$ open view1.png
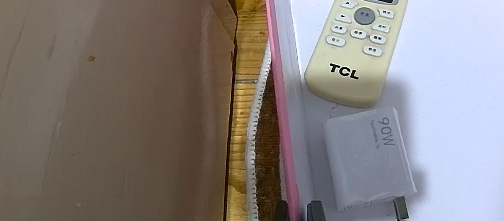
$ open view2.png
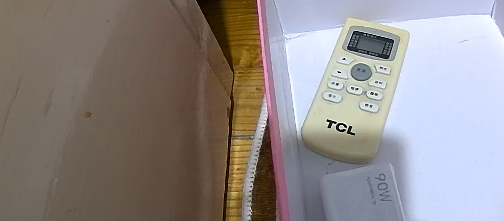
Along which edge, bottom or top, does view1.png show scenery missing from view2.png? bottom
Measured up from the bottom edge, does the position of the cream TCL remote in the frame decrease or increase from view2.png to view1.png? increase
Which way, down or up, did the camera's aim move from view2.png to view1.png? down
